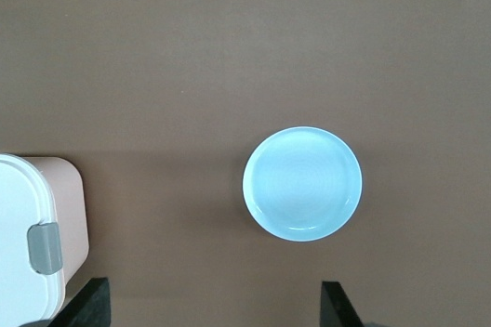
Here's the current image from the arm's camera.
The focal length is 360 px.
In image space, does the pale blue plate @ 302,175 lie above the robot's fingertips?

Yep.

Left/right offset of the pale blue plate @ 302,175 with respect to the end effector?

11.1 cm right.

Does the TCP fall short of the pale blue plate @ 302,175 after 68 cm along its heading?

Nope.

